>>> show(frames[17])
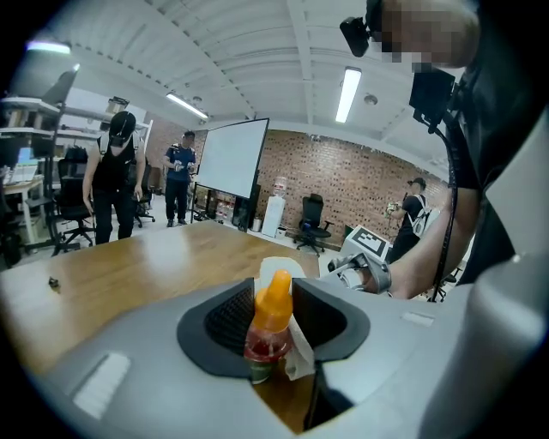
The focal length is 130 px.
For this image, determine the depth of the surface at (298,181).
2.85 metres

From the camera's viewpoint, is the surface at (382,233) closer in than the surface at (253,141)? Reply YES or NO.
NO

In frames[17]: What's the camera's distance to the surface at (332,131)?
2.50 metres

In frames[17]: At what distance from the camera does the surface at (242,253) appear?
0.42 metres

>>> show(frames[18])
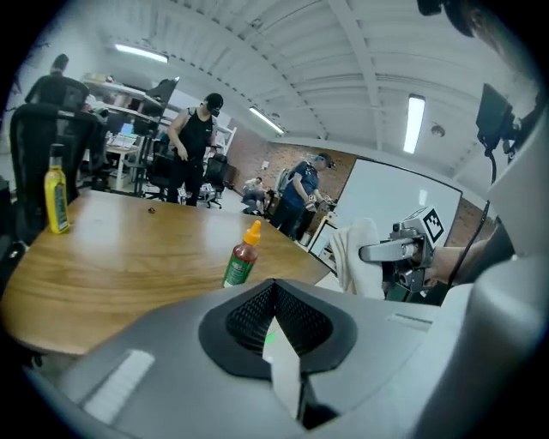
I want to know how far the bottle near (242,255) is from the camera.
0.24 metres

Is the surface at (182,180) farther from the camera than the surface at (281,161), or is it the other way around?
The surface at (281,161)

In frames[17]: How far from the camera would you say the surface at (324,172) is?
2.69 metres

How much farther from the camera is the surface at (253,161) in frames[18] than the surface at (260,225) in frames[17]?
1.93 metres

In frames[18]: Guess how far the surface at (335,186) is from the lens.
2.92 metres

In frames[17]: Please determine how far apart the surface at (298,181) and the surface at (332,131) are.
1.47 metres

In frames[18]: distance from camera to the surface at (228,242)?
0.46 metres

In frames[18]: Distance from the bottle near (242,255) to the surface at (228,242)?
0.24 metres

